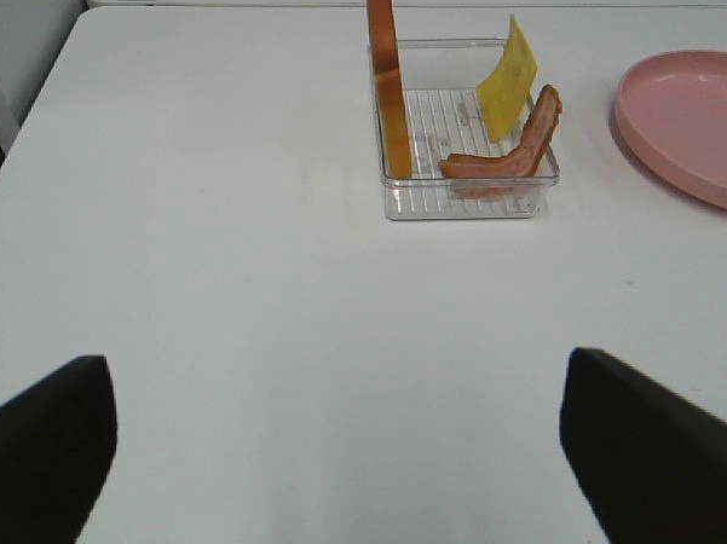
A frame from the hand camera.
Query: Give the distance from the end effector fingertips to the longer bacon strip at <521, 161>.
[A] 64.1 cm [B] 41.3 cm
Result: [B] 41.3 cm
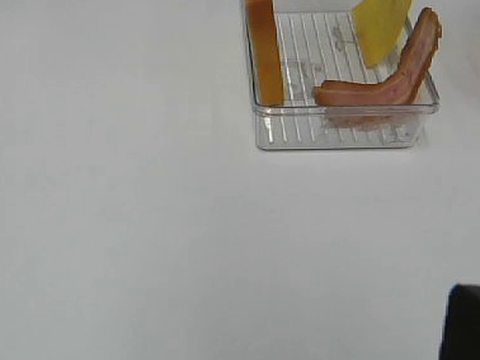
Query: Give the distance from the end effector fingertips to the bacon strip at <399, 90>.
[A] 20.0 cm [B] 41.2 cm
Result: [B] 41.2 cm
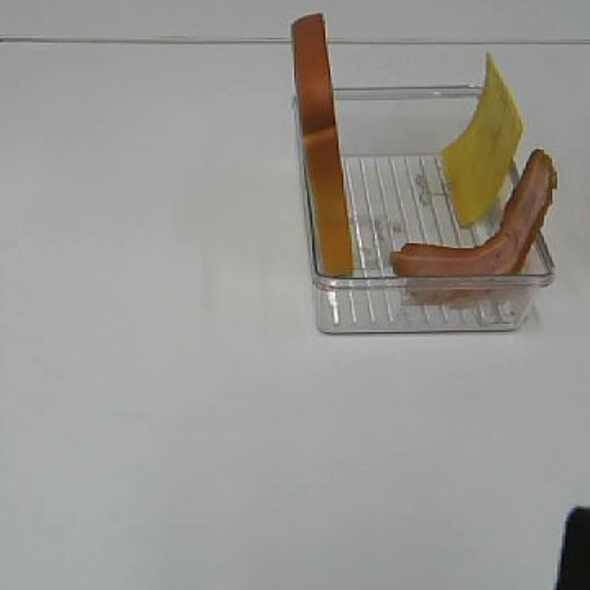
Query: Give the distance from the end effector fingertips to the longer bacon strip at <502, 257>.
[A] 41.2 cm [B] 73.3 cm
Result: [A] 41.2 cm
